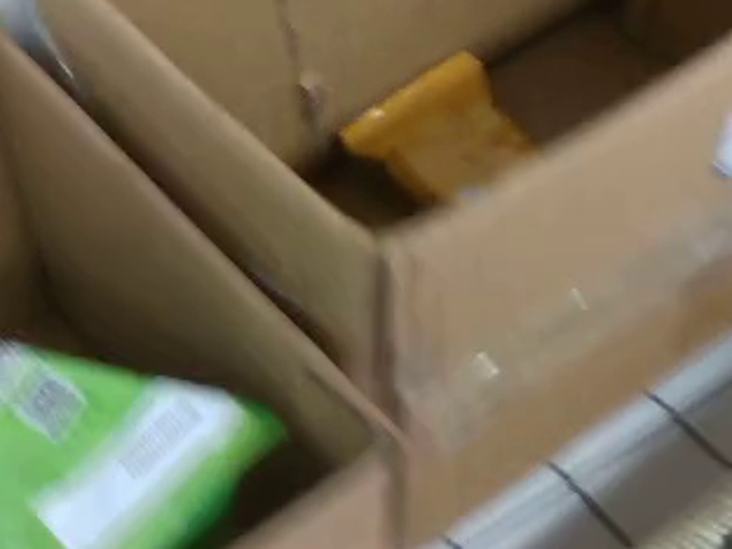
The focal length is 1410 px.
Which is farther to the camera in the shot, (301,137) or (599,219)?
(301,137)

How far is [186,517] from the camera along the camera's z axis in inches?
13.20

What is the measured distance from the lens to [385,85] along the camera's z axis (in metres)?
0.582

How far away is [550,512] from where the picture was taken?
0.500 meters

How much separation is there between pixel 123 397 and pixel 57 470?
0.025 metres

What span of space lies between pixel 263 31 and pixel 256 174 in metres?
0.174

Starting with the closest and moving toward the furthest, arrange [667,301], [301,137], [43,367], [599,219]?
[43,367] → [599,219] → [667,301] → [301,137]

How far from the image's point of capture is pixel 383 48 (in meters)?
0.567

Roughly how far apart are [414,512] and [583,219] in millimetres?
120

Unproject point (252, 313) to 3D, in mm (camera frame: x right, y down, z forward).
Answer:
(-29, 10, 360)

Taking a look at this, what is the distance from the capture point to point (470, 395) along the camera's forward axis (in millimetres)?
418

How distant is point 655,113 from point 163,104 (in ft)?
0.428

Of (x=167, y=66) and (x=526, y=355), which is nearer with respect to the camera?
(x=167, y=66)

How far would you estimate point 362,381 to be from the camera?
0.374m

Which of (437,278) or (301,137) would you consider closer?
(437,278)

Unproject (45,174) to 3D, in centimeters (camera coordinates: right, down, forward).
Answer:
(-10.2, -3.2, 44.4)

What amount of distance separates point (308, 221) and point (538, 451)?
0.604 feet

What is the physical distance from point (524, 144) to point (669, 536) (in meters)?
0.192

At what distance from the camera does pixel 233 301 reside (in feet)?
1.198

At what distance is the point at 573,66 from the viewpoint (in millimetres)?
623

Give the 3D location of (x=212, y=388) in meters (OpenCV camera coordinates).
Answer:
(-0.045, 0.033, 0.412)

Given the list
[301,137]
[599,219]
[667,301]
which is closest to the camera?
[599,219]

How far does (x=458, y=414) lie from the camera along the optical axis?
16.65 inches
